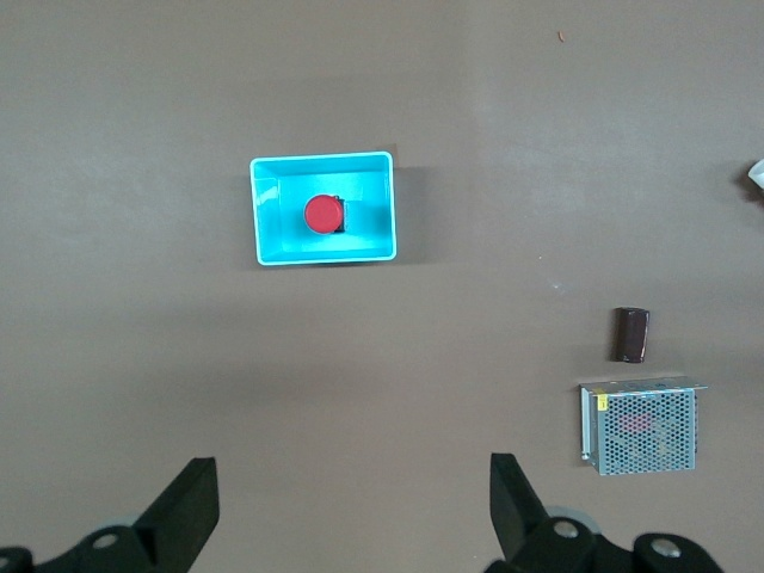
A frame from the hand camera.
What gripper opening do I need for the red button in cm? Number only. 4.1
Looking at this photo, what's the depth of the red button in cm? Number only. 46.1
